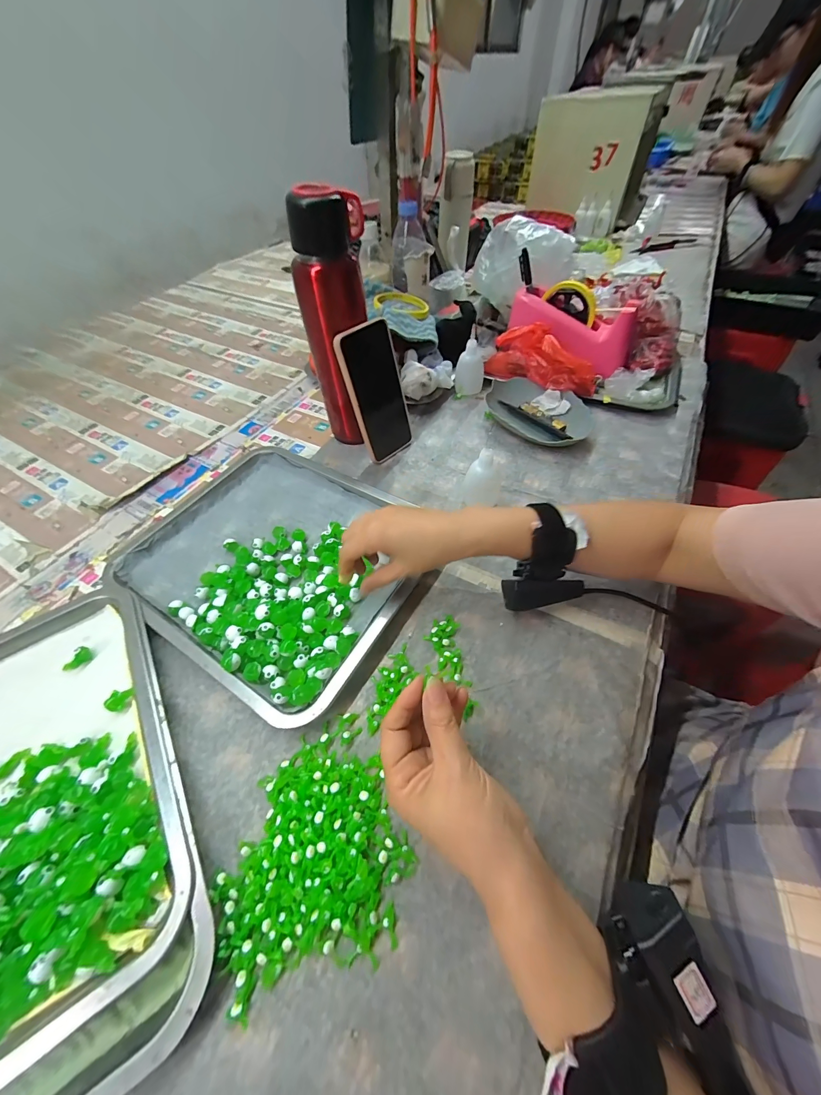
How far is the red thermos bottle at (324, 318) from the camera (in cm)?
45.1
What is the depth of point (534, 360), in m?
0.53
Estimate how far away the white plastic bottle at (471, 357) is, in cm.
57.2
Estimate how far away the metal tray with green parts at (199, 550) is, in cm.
41.0
